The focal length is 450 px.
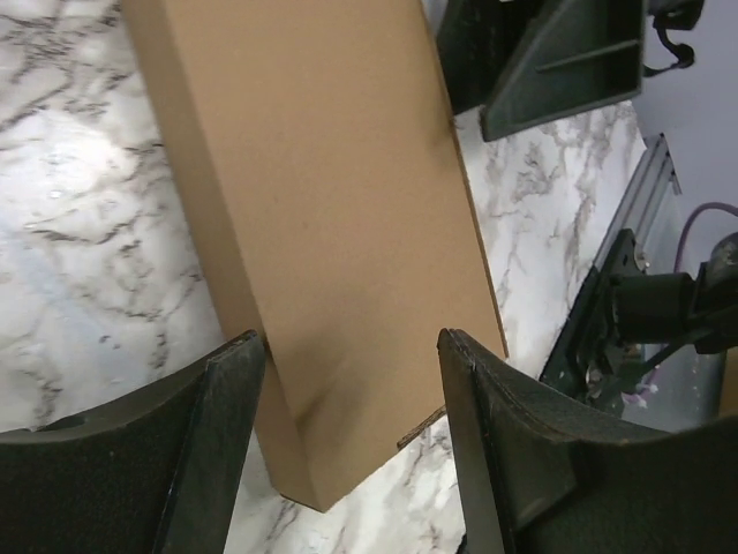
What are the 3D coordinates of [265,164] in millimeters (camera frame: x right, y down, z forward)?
(-36, -40, 152)

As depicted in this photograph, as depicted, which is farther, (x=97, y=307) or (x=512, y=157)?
(x=512, y=157)

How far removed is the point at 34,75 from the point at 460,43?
19.0 centimetres

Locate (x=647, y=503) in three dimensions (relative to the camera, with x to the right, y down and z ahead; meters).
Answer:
(0.028, 0.022, 0.045)

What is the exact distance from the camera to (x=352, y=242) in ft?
0.57

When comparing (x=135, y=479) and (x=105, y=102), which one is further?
(x=105, y=102)

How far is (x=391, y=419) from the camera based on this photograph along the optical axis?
0.18 metres

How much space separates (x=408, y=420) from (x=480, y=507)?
0.09 m

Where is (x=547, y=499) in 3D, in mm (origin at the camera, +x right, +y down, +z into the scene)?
(24, 30, 62)

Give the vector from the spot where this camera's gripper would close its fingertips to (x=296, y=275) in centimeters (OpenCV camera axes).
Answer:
(-1.9, -2.1, 0.8)

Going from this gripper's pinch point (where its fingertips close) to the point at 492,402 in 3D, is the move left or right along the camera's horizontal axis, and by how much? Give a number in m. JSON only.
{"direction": "right", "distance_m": 0.031}

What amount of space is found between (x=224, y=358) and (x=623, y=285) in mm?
394

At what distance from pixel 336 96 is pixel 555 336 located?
264mm

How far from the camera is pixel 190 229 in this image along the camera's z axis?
16.3 cm

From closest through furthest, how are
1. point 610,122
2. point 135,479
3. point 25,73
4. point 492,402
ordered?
1. point 135,479
2. point 492,402
3. point 25,73
4. point 610,122

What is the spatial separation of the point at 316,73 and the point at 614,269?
0.37 metres

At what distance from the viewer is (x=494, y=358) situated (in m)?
0.11

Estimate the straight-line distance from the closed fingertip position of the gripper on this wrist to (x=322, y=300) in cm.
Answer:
2.2

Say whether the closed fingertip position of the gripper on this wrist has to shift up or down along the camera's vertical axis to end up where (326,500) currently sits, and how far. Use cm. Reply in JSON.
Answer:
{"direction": "down", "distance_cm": 5.8}

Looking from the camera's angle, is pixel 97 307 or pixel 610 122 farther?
pixel 610 122

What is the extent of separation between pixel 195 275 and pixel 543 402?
0.13 metres

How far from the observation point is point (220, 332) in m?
0.17

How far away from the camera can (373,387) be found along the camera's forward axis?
176 millimetres

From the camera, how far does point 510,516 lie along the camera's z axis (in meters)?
0.08

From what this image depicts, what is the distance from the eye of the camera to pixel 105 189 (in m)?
0.15

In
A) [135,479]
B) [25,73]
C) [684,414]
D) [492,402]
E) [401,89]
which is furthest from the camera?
[684,414]

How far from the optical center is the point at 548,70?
198 millimetres
